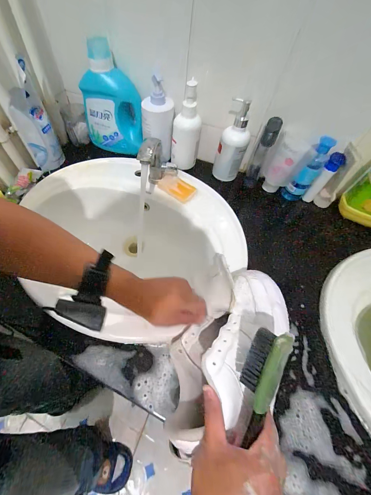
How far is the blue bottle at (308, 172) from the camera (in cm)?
51.0
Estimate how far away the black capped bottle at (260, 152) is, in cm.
52.6
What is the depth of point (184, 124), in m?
0.53
